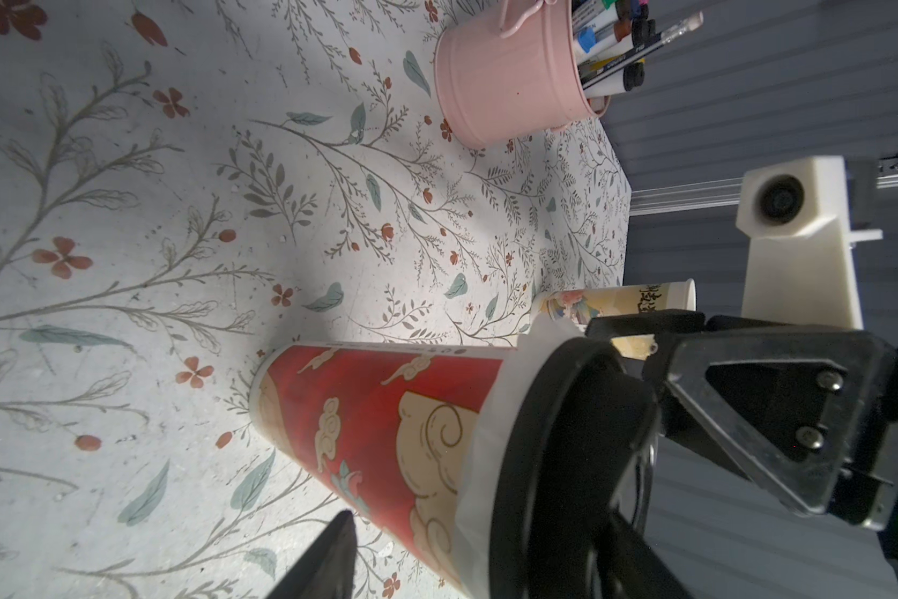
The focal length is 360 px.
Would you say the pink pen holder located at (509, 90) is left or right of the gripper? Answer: Right.
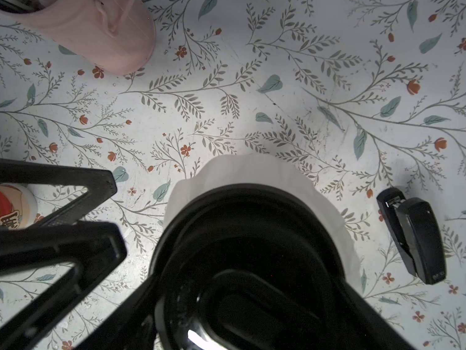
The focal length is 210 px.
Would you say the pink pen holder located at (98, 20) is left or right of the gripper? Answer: Left.
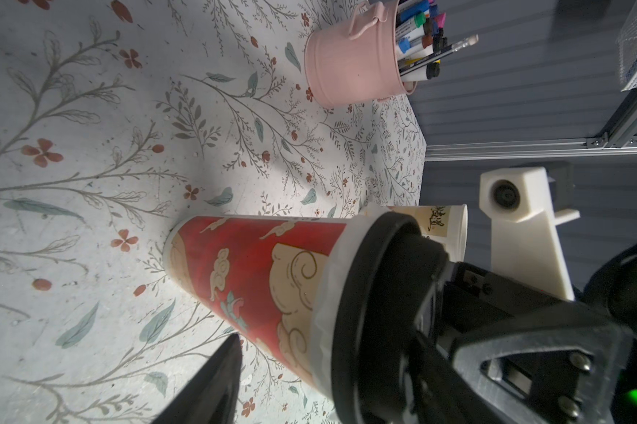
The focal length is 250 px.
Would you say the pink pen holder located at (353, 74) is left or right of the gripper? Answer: Right.
